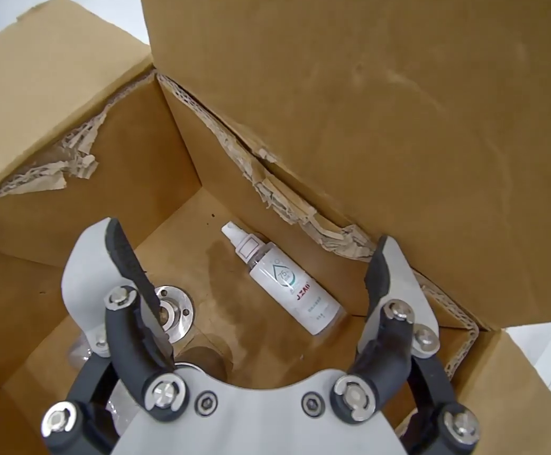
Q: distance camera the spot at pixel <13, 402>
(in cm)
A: About 21.9 cm from the camera.
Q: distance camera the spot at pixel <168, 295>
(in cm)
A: About 25.4 cm from the camera.
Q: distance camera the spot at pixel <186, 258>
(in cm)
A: About 27.9 cm from the camera.
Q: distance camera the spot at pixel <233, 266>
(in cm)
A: About 28.1 cm from the camera.
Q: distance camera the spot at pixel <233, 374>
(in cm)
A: About 24.8 cm from the camera.
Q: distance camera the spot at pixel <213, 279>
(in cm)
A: About 27.5 cm from the camera.
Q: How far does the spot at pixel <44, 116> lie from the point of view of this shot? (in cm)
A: 13.5 cm.
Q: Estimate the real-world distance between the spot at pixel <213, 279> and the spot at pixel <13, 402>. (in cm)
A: Just about 24.2 cm.
